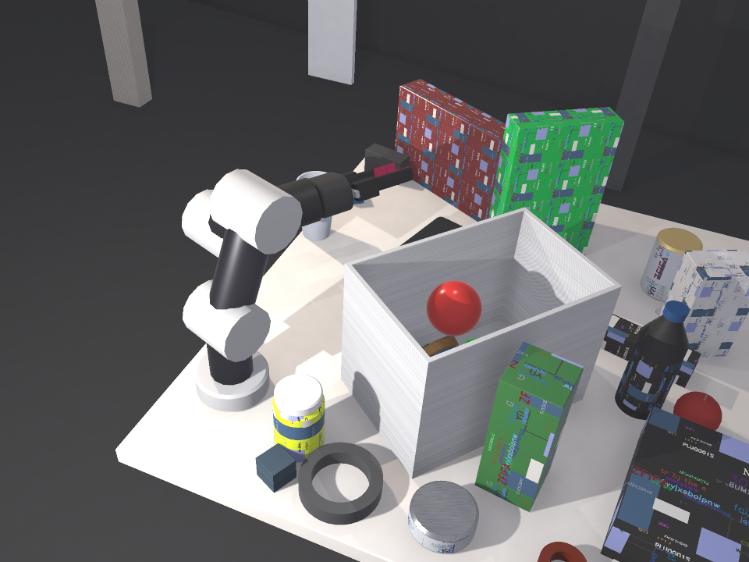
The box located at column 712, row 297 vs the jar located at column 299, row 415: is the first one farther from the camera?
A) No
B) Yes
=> B
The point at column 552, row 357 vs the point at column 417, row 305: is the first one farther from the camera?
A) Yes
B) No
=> B
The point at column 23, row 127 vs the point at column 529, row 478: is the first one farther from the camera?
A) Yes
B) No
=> A
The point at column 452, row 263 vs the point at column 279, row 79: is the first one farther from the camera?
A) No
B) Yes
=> A
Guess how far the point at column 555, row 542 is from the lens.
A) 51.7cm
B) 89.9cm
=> B
